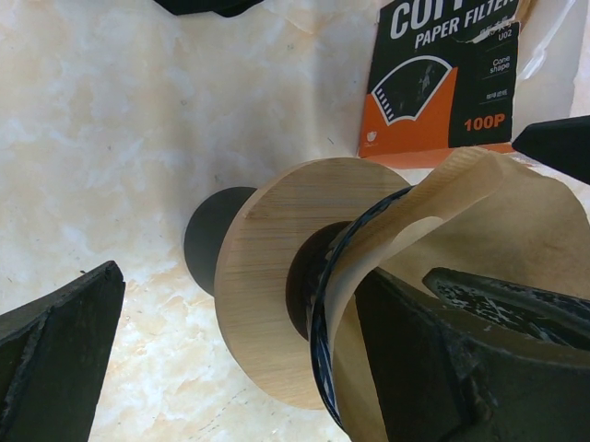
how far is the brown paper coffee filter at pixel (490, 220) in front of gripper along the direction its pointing 0.9 cm
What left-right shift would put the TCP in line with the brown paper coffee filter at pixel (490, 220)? Right 8.9 cm
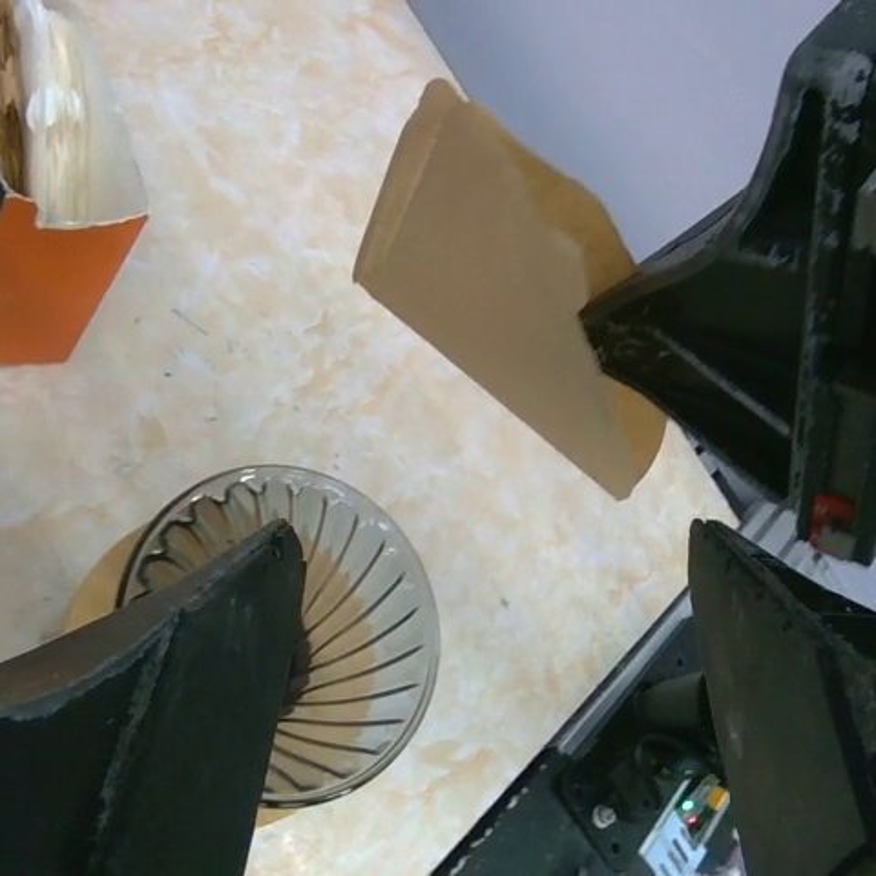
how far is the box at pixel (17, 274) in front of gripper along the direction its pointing 17.8 cm
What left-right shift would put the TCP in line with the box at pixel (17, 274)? Left 19.7 cm
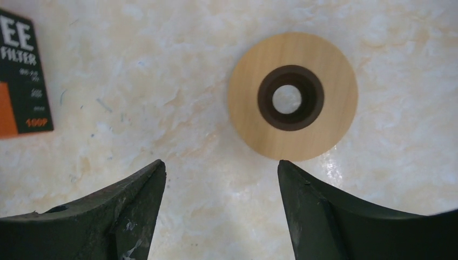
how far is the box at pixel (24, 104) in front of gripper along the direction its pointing 10.2 cm
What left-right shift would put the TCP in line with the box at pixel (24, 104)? Left 21.5 cm
